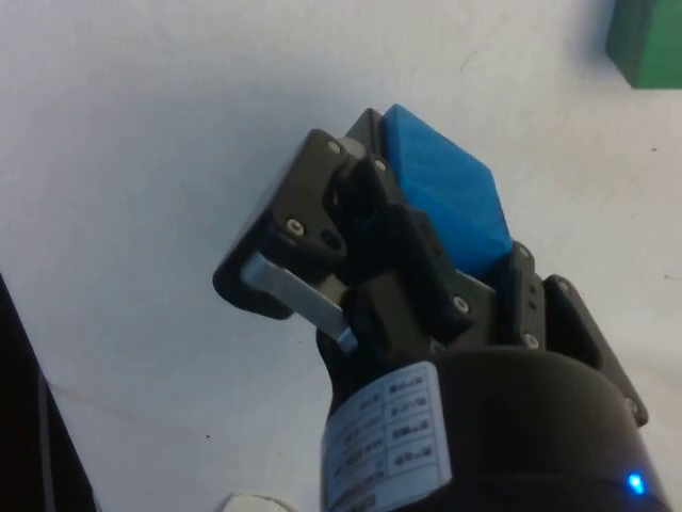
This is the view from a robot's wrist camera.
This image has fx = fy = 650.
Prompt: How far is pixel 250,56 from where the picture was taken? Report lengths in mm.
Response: 357 mm

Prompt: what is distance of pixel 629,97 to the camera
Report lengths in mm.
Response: 363 mm

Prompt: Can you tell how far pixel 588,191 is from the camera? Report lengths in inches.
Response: 16 in

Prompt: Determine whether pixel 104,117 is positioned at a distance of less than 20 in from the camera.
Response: Yes

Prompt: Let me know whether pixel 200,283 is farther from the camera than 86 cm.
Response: No

